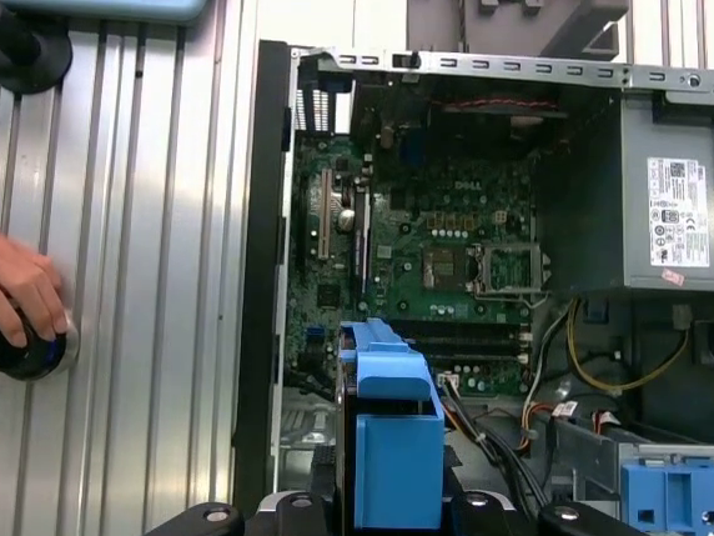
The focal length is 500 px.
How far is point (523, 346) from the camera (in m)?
0.460
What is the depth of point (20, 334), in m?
0.414
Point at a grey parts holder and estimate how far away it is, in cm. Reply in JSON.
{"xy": [548, 15], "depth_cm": 51.9}
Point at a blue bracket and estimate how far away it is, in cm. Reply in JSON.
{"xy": [398, 446], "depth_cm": 11.4}
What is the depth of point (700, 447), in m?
0.322
